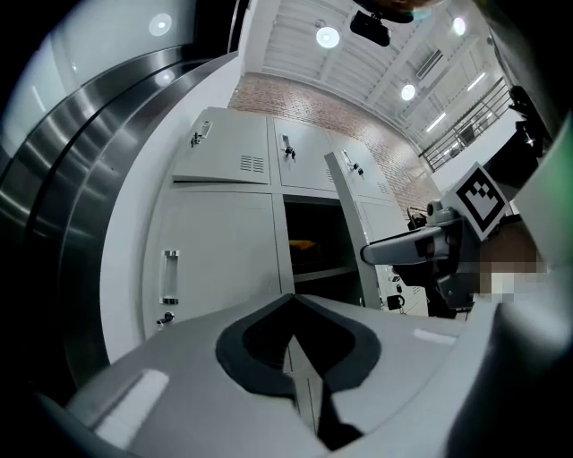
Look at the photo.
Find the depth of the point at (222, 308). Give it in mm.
217 mm.
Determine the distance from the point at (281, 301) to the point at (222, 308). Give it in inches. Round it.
8 in.
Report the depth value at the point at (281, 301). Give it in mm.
93 mm.
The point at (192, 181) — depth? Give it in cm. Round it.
30 cm.
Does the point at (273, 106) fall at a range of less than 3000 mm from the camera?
Yes.
